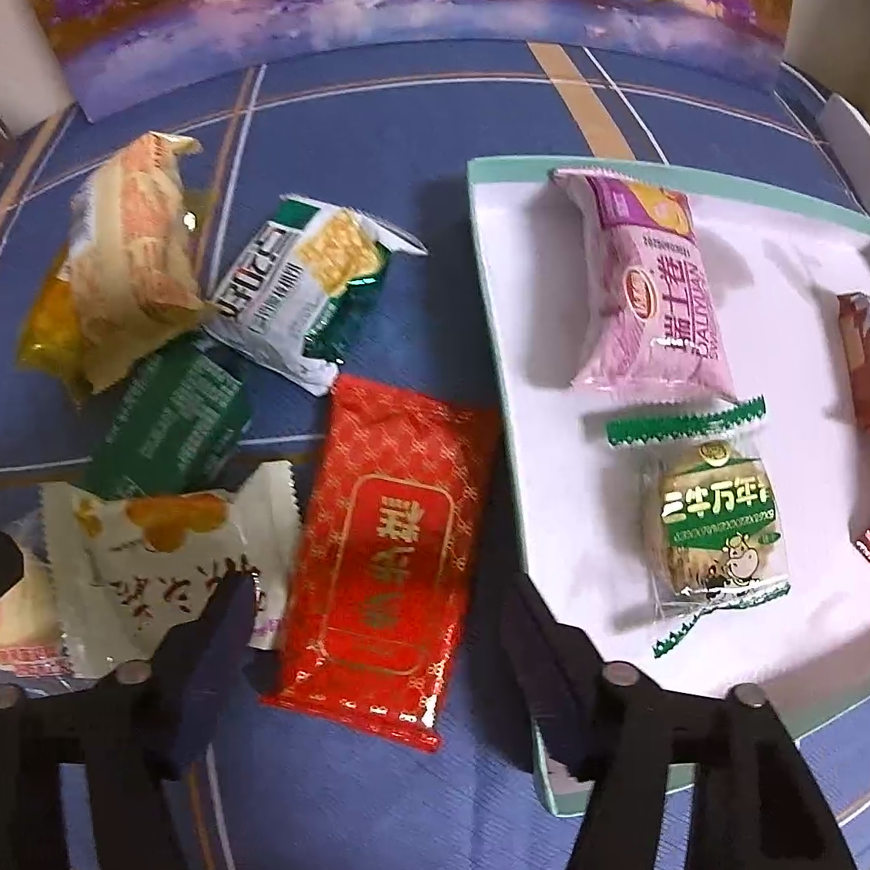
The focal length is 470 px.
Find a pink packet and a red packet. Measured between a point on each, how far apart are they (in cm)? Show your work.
Pink packet: at (657, 297), depth ≈ 12.7 cm
Red packet: at (396, 536), depth ≈ 14.5 cm
Gap across the image ≈ 11.4 cm
Depth gap = 14.5 − 12.7 = 1.8 cm
Distance = √(gap across the image² + depth gap²) = √(11.4² + 1.8²) = 11.5 cm
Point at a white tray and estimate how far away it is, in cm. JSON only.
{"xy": [519, 343], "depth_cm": 16.4}
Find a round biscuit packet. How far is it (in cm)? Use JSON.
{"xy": [719, 520], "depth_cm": 11.7}
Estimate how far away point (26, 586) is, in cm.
13.4
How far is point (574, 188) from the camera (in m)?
0.155
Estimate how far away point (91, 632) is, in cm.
12.8
